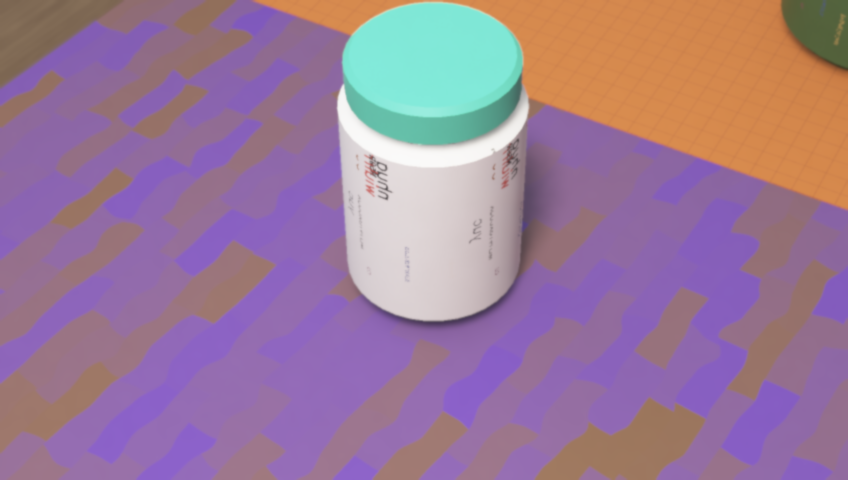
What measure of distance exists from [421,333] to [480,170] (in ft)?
0.244

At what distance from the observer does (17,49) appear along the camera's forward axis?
69.24 inches

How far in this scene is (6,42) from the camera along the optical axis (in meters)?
1.768

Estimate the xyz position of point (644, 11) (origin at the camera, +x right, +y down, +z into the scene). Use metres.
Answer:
(0.094, -0.098, 0.622)

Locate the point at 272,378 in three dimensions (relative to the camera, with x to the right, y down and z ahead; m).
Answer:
(-0.050, 0.046, 0.484)

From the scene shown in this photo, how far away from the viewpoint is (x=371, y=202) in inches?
18.24

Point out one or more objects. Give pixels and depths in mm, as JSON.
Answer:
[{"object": "jar", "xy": [433, 159], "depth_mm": 442}]

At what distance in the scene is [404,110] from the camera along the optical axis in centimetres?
43.2

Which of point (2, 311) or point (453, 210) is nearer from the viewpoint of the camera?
point (453, 210)

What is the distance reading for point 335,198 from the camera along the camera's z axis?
54.4 centimetres

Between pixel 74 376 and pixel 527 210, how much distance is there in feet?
0.568

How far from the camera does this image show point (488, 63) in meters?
0.445

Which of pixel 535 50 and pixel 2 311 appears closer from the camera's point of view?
pixel 2 311

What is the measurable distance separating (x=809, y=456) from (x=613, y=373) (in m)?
0.068

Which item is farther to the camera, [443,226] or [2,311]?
[2,311]

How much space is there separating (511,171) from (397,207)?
38 millimetres

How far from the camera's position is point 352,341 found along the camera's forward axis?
1.623ft

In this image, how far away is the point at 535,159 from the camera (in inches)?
21.96
